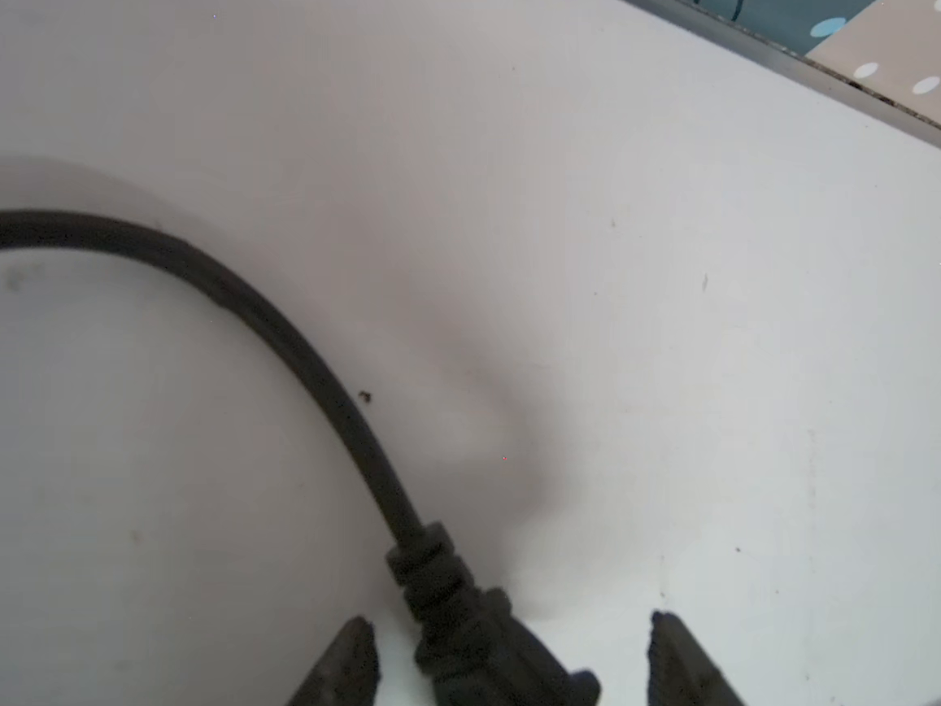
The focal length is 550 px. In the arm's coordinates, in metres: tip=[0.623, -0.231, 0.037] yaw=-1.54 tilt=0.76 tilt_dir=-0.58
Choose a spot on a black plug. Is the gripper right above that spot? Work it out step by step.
Black plug: at (511, 705)
Going straight down, the gripper lands at: (510, 640)
Gap right in the image ≈ -0.003 m
Gap up in the image ≈ -0.006 m
Image right, in the arm's axes = (cos(yaw), sin(yaw)) = (cos(-1.54), sin(-1.54)) = (0.031, -1.000)
Image up, in the arm's axes = (-sin(yaw), cos(yaw)) = (1.000, 0.031)
Move = gap right · image right + gap up · image up = -0.003 · (0.031, -1.000) + (-0.006) · (1.000, 0.031) = (-0.006, 0.003) m
Target = tip + move = (0.623, -0.231) + (-0.006, 0.003) = (0.617, -0.228) m
Length of the move = √((-0.006)² + 0.003²) = 0.007 m
Lined up (within 0.02 m)? 0.007 < 0.02, so yes
